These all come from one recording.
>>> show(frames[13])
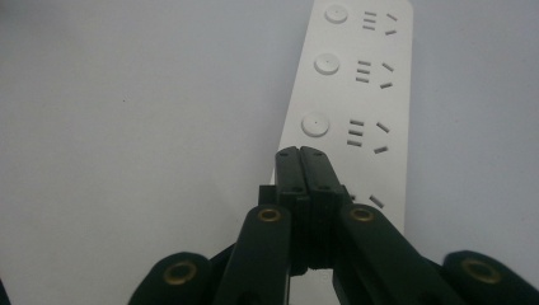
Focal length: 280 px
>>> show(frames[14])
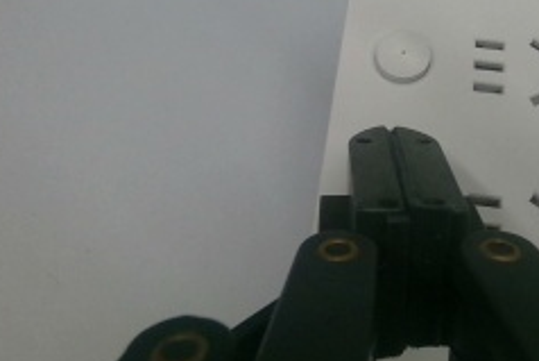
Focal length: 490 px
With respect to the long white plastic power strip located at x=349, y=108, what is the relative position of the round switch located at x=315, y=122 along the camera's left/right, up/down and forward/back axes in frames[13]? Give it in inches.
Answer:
left by 0.8, down by 0.3 and back by 0.2
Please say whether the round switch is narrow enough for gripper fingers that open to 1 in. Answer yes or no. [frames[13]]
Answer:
Yes.
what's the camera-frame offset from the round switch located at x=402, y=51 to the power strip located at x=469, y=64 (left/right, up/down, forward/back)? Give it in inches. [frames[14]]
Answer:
right by 0.7, down by 0.1 and forward by 0.0
